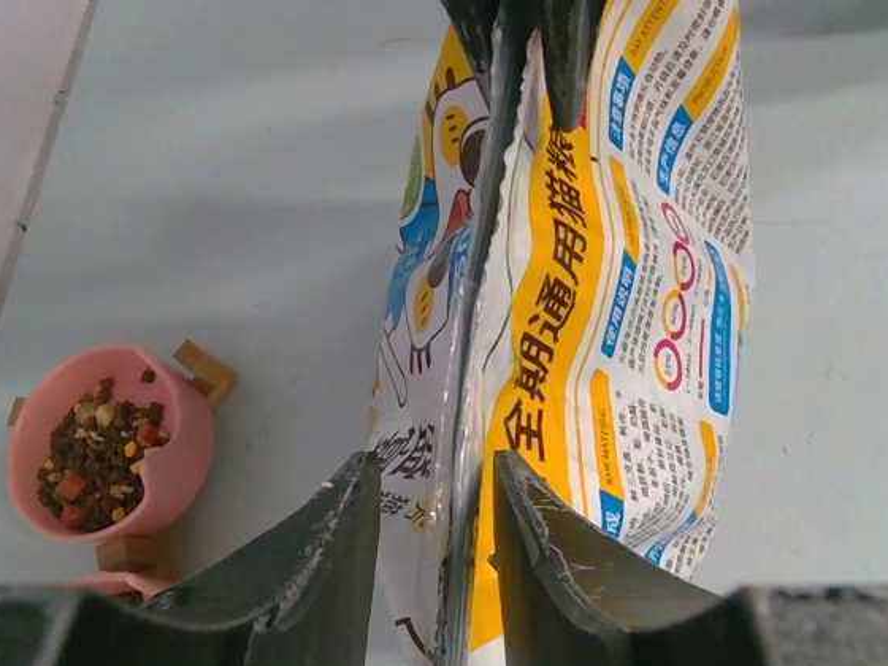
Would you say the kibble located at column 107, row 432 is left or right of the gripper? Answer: Left.
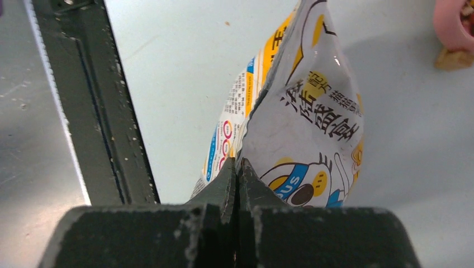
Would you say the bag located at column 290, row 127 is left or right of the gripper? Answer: Right.
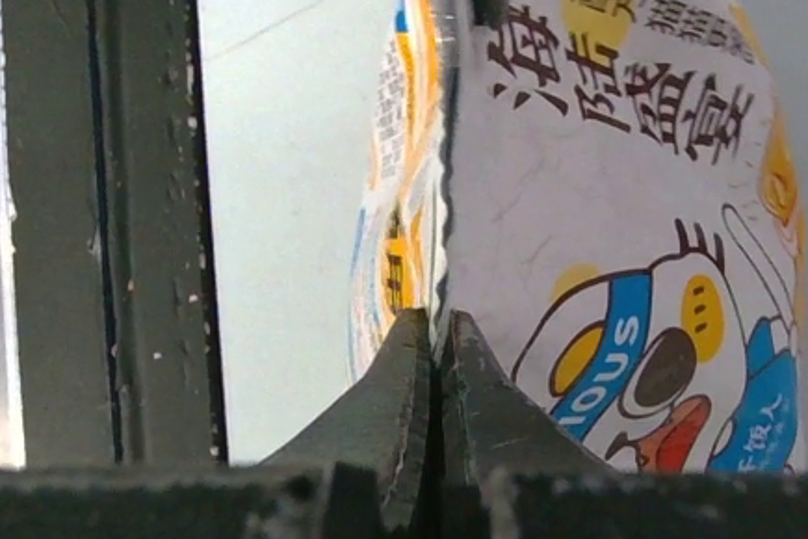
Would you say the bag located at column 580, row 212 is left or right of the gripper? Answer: Right.
